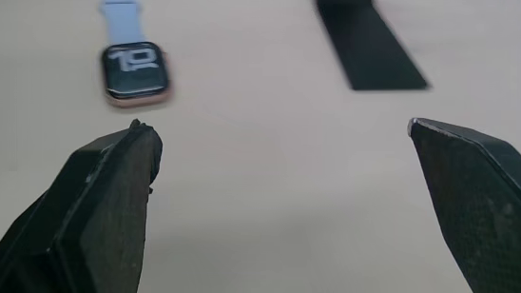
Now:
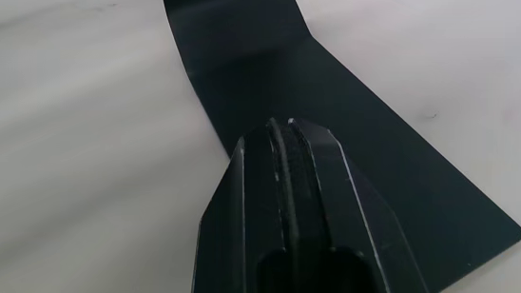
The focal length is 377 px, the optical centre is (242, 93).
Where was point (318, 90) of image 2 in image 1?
[370, 25]
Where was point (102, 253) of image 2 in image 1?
[277, 43]
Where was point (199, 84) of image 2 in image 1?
[318, 6]
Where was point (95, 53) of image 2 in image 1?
out of view
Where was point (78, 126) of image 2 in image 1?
[265, 5]
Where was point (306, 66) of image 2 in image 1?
[368, 15]
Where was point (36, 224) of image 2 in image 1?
[252, 29]
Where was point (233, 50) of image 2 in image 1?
out of view
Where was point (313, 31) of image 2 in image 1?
[375, 5]
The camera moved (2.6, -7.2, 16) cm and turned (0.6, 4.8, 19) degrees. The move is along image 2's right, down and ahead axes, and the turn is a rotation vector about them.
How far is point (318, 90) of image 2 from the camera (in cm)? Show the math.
In image 1: (370, 25)
Lens distortion: small
Without the rotation = (370, 25) rotated by (-0.6, -4.8, -19) degrees = (309, -2)
Shift in y = -2 − 90 = -92 px
Pixels from centre = -2 − 93 = -95 px
Depth = (focal length × move down − pixels from centre × move ahead) / shift = (377 × (-7.2) − (-95) × 16) / (-92) = (-2714.4 − (-1520)) / (-92) = -1194.4 / (-92) = 13.0 cm
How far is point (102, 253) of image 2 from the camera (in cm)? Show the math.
In image 1: (277, 43)
Lens distortion: small
Without the rotation = (277, 43) rotated by (-0.6, -4.8, -19) degrees = (228, 44)
Shift in y = 44 − 253 = -209 px
Pixels from centre = 44 − 93 = -49 px
Depth = (focal length × move down − pixels from centre × move ahead) / shift = (377 × (-7.2) − (-49) × 16) / (-209) = (-2714.4 − (-784)) / (-209) = -1930.4 / (-209) = 9.2 cm
